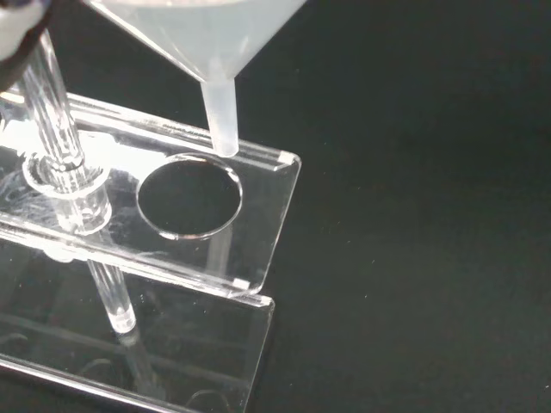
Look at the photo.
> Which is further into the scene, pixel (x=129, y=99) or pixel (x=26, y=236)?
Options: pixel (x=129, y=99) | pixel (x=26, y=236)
pixel (x=129, y=99)
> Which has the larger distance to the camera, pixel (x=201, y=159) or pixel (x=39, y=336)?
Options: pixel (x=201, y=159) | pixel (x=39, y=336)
pixel (x=39, y=336)
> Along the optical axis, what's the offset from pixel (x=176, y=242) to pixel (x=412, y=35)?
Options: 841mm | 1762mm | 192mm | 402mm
402mm
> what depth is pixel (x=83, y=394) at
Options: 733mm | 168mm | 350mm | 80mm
350mm
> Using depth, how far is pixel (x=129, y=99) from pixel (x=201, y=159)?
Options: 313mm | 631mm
313mm
